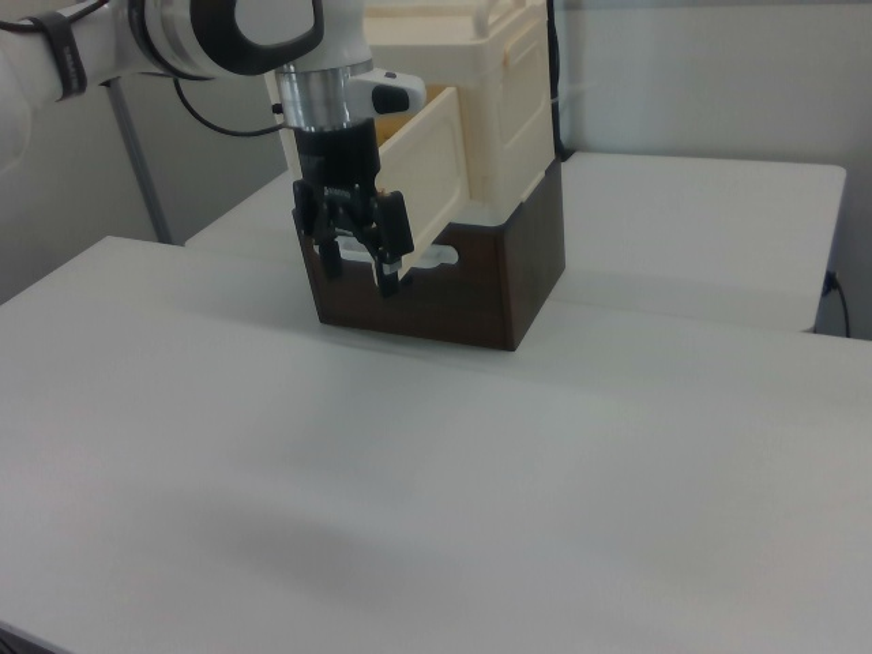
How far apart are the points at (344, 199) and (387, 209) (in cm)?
5.8
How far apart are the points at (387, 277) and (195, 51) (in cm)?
26.2
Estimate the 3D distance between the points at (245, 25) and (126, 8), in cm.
12.9
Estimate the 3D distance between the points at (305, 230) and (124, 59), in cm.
23.9
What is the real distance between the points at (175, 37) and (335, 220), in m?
0.227
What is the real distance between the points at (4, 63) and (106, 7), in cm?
17.1
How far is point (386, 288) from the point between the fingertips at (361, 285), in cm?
5.1
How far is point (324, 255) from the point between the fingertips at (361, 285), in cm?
5.2
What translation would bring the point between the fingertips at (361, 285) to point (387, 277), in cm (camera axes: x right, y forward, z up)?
2.9, -5.1, 0.5
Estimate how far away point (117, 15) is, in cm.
68.4
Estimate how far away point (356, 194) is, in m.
0.767
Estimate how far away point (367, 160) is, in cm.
76.0
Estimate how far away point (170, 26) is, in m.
0.646
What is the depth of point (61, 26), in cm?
65.0
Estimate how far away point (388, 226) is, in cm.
75.2
